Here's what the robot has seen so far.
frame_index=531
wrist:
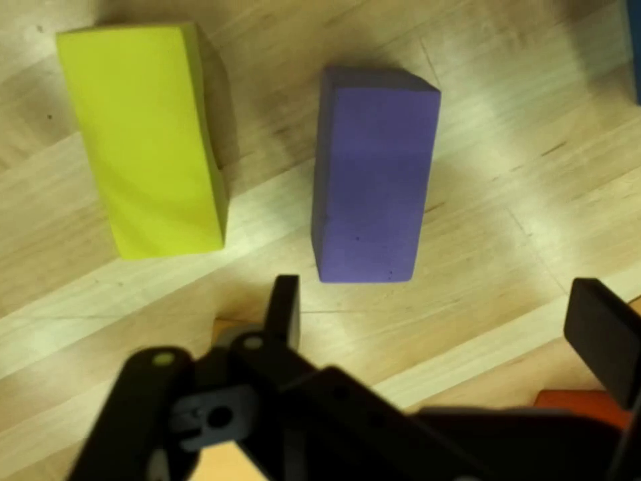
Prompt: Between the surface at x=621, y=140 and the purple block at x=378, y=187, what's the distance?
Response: 4.9 inches

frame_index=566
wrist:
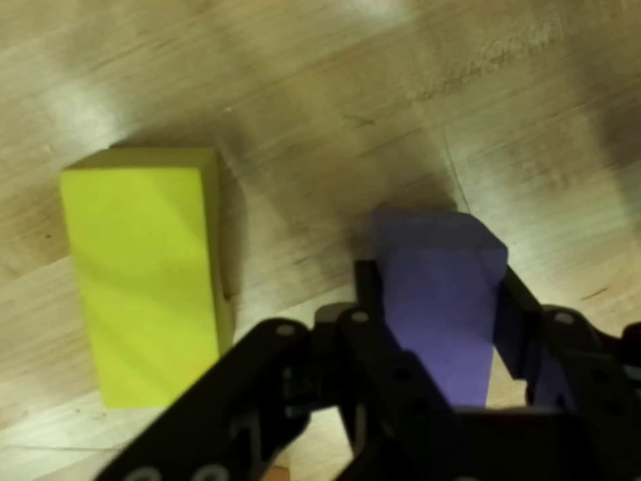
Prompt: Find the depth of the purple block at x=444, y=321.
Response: 5.8 inches

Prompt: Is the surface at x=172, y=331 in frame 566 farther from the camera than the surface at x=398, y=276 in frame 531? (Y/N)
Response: N

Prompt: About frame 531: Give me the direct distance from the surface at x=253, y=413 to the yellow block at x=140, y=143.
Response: 3.7 inches

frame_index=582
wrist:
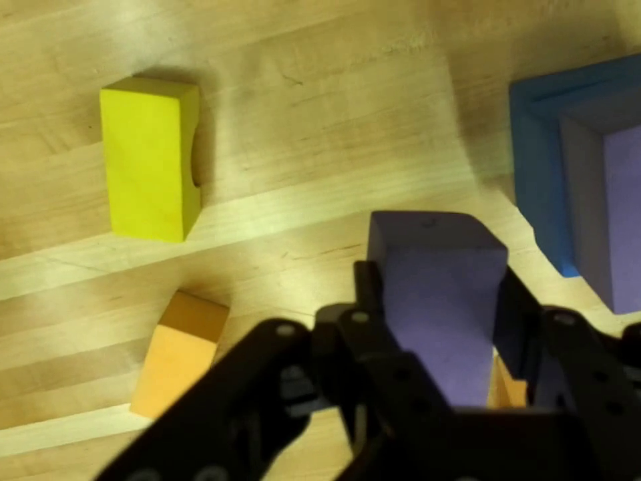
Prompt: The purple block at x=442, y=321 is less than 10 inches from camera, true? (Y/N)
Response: Y

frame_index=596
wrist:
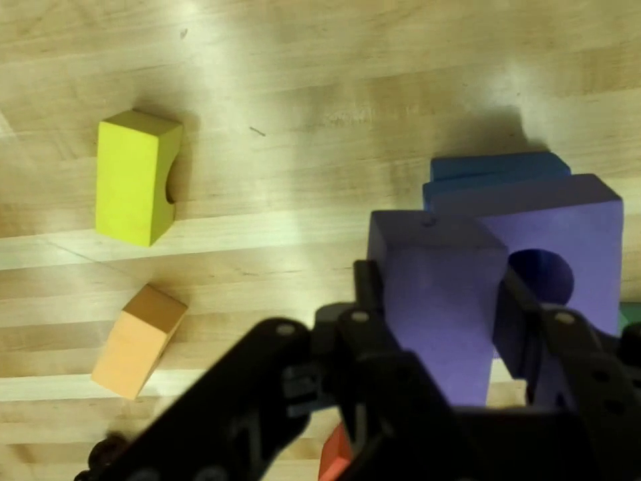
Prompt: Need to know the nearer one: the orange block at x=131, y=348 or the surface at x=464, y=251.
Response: The surface at x=464, y=251

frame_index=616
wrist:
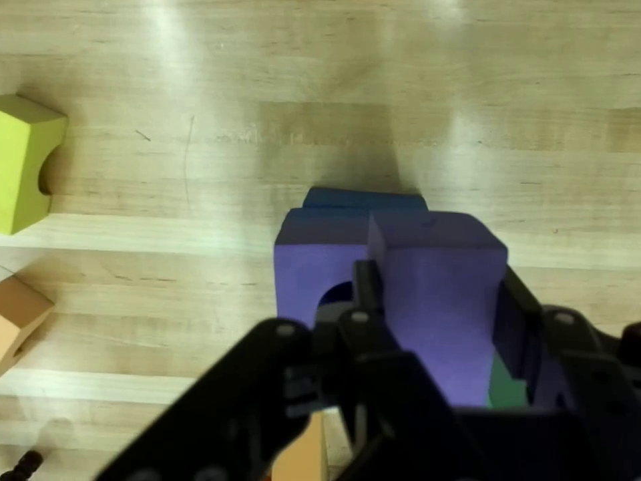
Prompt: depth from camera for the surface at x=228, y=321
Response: 14.3 inches

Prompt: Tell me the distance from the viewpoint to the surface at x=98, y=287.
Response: 14.3 inches

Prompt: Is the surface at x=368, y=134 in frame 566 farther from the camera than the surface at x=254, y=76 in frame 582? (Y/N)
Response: N

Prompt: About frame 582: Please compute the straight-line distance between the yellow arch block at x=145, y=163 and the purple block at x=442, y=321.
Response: 6.4 inches

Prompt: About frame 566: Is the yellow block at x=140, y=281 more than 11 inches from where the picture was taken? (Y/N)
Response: N

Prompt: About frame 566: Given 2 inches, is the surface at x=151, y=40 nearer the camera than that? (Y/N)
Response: N

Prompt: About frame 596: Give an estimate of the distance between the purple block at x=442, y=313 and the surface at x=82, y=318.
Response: 13.6 inches

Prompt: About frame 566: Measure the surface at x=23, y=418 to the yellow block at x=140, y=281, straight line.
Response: 4.2 inches

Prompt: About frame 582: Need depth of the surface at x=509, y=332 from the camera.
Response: 5.6 inches

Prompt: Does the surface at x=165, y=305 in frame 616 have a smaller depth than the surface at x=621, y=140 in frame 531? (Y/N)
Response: N

